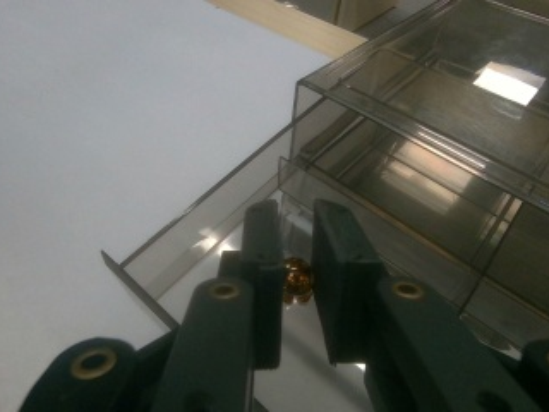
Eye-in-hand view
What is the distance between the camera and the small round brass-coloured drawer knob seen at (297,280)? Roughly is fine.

The small round brass-coloured drawer knob seen at (297,280) lies at roughly 99 mm from the camera.

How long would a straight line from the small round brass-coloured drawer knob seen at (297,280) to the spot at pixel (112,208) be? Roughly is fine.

Between the small round brass-coloured drawer knob seen at (297,280) and the spot at pixel (112,208), the distance is 161 mm.

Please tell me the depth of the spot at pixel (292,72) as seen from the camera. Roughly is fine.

As far as I can tell, the spot at pixel (292,72) is 322 mm from the camera.

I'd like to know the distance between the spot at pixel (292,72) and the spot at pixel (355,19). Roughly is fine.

Measured point to point, the spot at pixel (292,72) and the spot at pixel (355,19) are 1516 mm apart.

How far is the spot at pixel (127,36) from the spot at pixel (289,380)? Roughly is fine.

Measured in 3D, the distance from the spot at pixel (127,36) to the spot at pixel (289,380) is 330 mm.

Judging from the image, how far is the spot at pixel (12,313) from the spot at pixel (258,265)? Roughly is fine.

The estimated distance from the spot at pixel (258,265) to the spot at pixel (12,313) is 167 mm.

